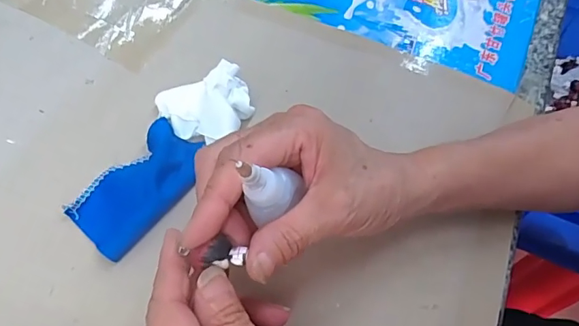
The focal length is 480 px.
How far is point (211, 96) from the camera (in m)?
0.339
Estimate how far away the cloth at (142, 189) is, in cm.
32.2
